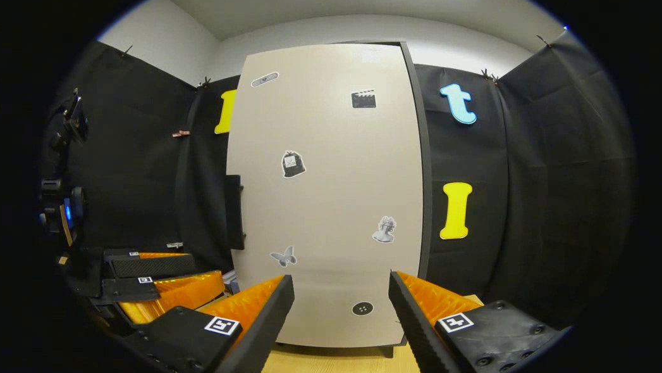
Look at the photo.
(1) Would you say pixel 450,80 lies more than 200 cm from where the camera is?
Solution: No
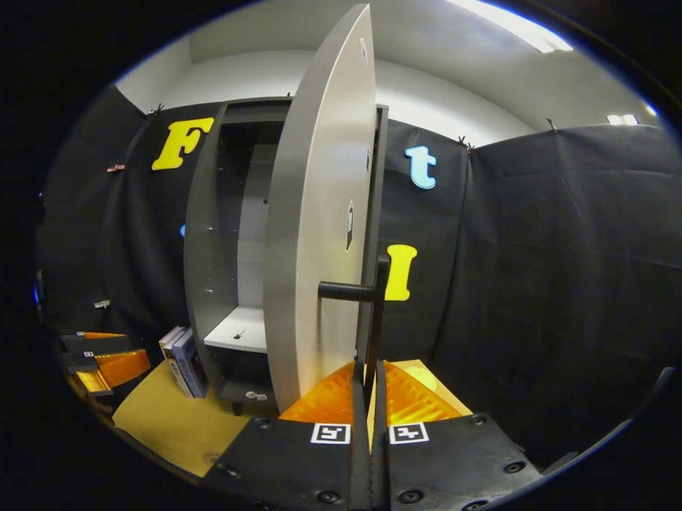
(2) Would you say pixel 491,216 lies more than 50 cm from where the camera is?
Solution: Yes
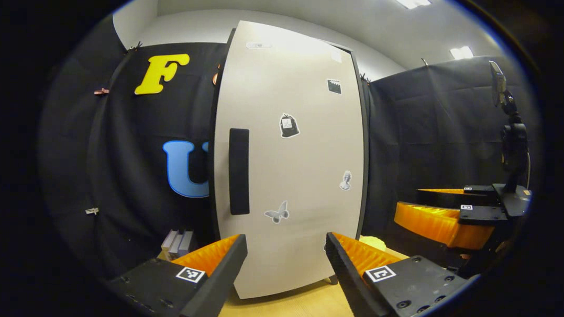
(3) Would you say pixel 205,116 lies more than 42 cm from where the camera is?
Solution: Yes
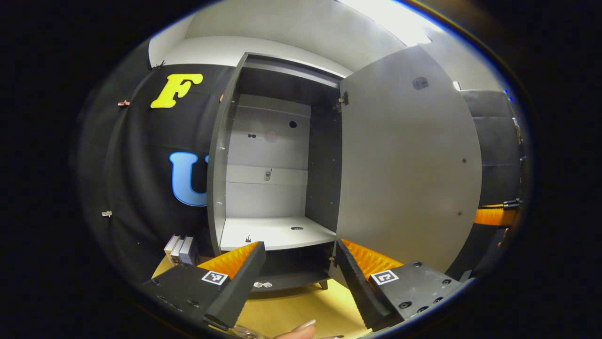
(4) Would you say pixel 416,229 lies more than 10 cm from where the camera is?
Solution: Yes
